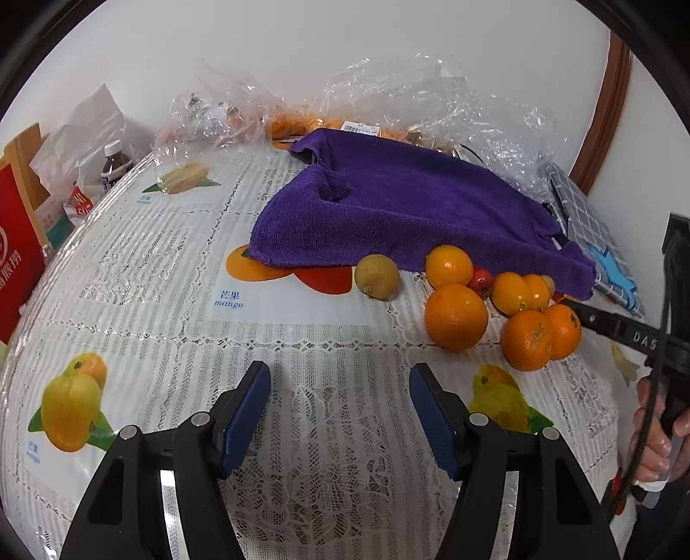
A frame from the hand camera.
1. Planning a pinch grasp on the yellow-green fruit: how wide is it? Tell me briefly.
29 mm or so.
2. What's the depth to the yellow-green fruit? Tell me briefly.
Depth: 152 mm.
